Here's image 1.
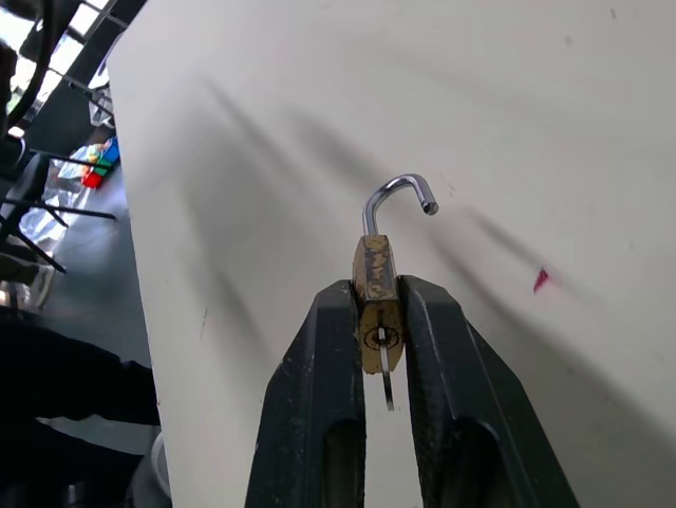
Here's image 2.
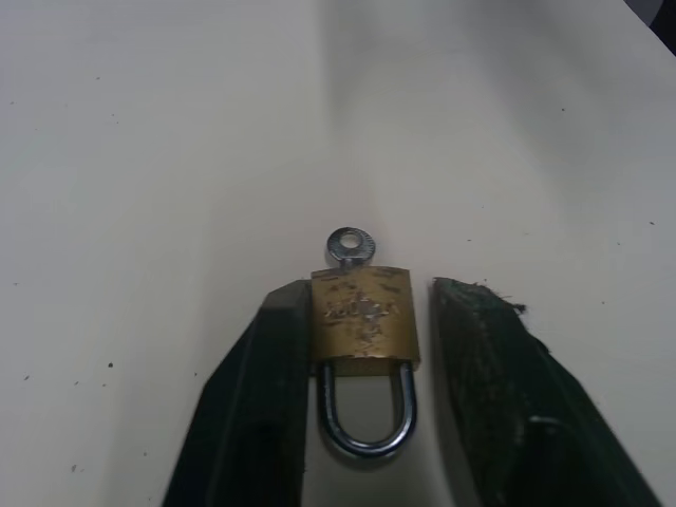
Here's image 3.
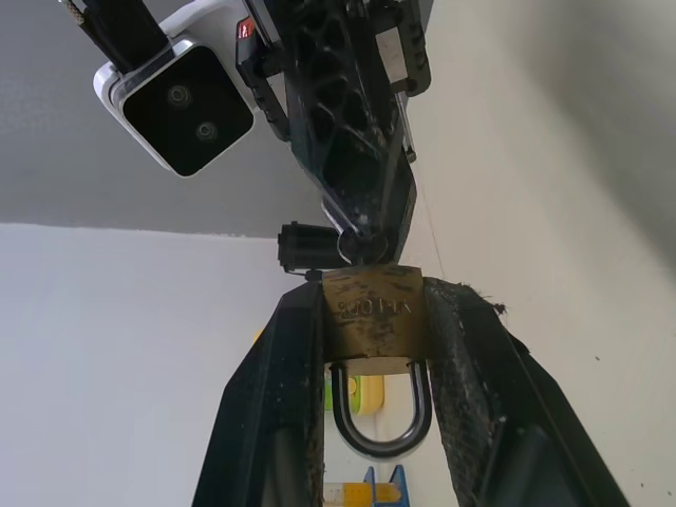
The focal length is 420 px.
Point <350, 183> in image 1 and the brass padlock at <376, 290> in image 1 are 0.09 m apart.
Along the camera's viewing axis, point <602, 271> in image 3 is 0.20 m out.
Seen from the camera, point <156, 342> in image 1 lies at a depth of 0.21 m.
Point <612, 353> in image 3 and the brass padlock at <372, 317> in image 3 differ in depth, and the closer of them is the brass padlock at <372, 317> in image 3.
